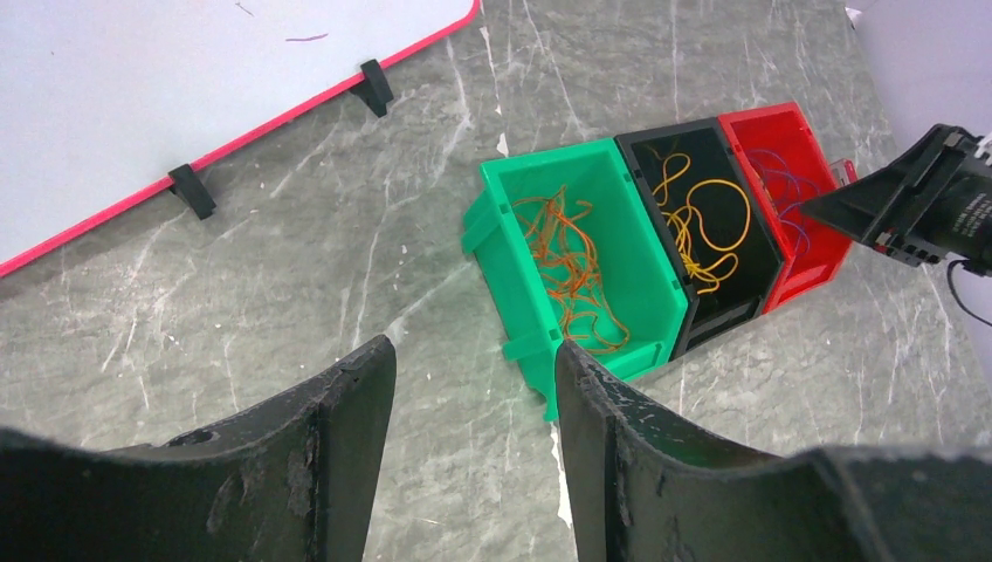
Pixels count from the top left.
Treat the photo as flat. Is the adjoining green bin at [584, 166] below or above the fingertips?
above
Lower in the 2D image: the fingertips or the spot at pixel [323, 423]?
the spot at pixel [323, 423]
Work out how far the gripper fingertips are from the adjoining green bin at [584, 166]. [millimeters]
approximately 273 mm
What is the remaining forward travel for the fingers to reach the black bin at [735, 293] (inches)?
approximately 8.1 in
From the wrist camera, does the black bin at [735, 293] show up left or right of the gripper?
right
